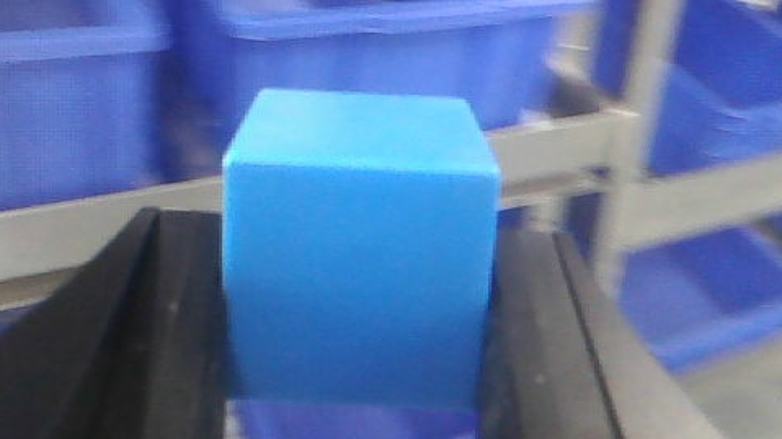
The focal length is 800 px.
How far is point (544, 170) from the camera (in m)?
0.863
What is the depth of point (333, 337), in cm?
10.6
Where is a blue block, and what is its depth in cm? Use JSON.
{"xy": [361, 198], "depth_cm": 9.8}
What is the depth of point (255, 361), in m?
0.107
